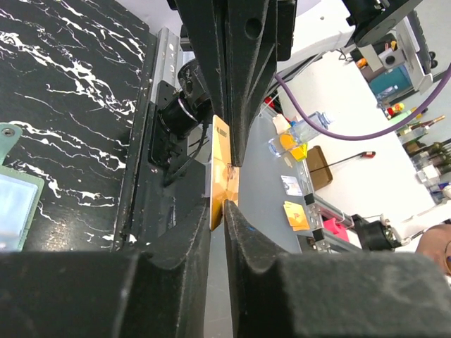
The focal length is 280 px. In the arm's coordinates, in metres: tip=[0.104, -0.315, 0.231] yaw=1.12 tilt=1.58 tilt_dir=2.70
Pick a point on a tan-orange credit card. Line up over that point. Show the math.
Tan-orange credit card: pixel (224, 184)
Spot straight below the gripper: (65, 293)
Error right in the image ≈ -0.002 m
Error up in the image ≈ 0.008 m
Image right, in the arm's axes = (cos(yaw), sin(yaw)) = (cos(1.12), sin(1.12)) = (0.436, 0.900)
Image up, in the arm's axes = (-sin(yaw), cos(yaw)) = (-0.900, 0.436)
Move = error right × image right + error up × image up = -0.002 × (0.436, 0.900) + 0.008 × (-0.900, 0.436) = (-0.008, 0.002) m
Target = tip + move = (0.104, -0.315) + (-0.008, 0.002) = (0.096, -0.313) m
Length of the move = √((-0.008)² + 0.002²) = 0.008 m
Lined up to begin with (within 0.02 m)? 0.008 < 0.02, so yes
